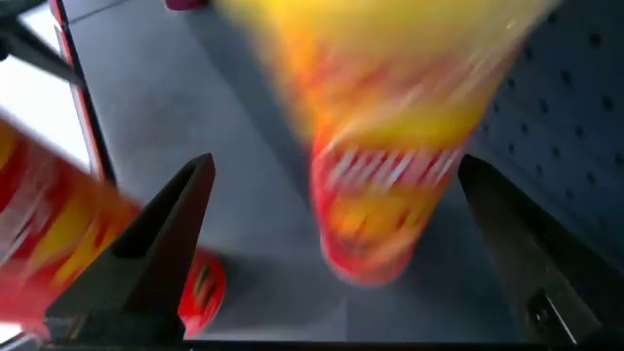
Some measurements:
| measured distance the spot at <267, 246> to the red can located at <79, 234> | 12.8cm |
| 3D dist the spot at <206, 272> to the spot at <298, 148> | 12.5cm |
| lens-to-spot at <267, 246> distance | 23.6cm |
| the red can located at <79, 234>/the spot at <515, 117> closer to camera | The red can located at <79, 234> |
